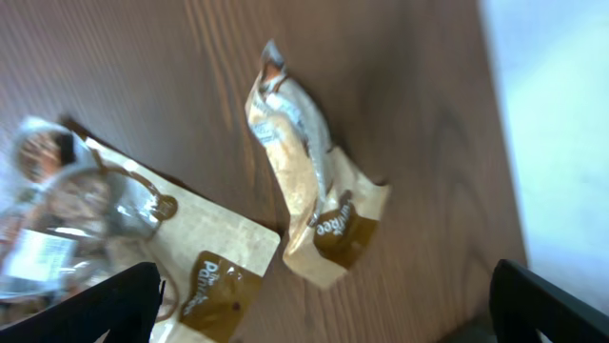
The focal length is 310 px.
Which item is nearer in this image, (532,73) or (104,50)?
(104,50)

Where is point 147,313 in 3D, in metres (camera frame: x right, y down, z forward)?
(-0.046, 0.041, 0.089)

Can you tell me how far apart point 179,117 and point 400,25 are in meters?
0.257

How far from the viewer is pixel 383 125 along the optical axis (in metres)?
0.355

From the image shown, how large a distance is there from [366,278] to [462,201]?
0.167 metres

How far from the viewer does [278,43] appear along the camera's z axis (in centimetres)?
30.2

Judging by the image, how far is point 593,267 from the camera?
389mm

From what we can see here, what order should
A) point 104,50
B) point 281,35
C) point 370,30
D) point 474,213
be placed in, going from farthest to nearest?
point 474,213, point 370,30, point 281,35, point 104,50

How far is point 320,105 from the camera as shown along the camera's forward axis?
1.068ft

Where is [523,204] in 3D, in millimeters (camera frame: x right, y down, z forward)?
(315, 48, 445)

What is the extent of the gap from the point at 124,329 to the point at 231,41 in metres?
0.263

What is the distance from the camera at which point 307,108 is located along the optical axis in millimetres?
264

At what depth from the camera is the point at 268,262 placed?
1.003 ft

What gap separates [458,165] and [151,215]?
36.1 centimetres

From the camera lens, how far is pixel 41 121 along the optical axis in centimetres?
23.6

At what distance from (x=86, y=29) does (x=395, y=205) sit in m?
0.350

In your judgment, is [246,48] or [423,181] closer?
[246,48]

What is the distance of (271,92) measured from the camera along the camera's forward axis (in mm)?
251

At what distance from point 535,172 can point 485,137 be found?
0.081 metres

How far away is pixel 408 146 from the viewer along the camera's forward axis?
0.370 metres

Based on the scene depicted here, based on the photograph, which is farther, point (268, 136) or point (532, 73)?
point (532, 73)

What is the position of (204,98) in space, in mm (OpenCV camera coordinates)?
(-95, -67, 285)

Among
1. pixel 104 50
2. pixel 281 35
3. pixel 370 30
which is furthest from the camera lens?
pixel 370 30
